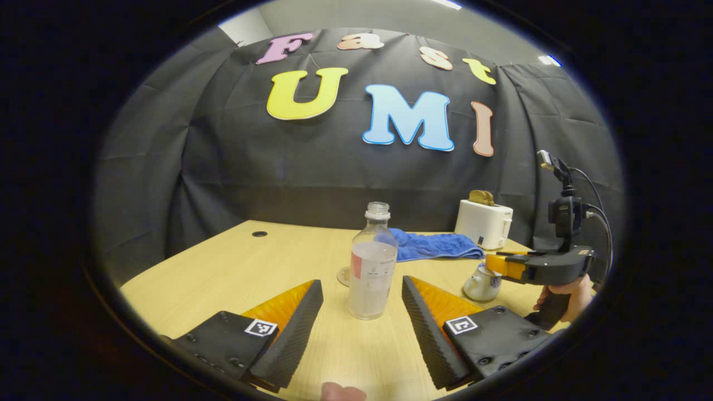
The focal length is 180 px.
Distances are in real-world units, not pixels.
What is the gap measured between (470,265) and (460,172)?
471 millimetres

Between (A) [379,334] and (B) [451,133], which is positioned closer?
(A) [379,334]

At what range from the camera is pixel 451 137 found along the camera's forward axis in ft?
2.108

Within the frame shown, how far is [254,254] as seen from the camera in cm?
41.3

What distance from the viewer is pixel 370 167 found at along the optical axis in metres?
0.658

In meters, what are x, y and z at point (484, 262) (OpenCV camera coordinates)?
(0.388, 0.203, 0.415)

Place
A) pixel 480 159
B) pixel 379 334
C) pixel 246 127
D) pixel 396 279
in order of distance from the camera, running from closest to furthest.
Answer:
pixel 379 334 < pixel 396 279 < pixel 246 127 < pixel 480 159

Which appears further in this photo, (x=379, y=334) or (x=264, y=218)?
(x=264, y=218)

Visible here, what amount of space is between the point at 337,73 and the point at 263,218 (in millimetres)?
777

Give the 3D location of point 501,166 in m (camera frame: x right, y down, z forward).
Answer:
(0.755, -0.221, 0.690)

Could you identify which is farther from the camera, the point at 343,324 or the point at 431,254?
the point at 431,254

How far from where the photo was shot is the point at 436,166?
0.666m

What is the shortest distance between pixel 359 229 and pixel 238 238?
0.468 m

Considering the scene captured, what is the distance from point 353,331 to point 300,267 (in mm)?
231

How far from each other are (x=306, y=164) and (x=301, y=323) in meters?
0.630

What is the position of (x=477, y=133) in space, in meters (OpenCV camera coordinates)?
(0.571, -0.382, 0.645)

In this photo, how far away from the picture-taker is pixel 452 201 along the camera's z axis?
0.703m

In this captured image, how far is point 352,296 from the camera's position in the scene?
23.0 centimetres

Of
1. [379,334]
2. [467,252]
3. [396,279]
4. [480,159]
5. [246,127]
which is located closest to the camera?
[379,334]

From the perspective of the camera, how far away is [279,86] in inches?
21.81

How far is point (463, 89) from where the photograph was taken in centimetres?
59.4

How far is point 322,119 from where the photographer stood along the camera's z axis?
60.3 cm

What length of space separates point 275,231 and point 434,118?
0.815 metres
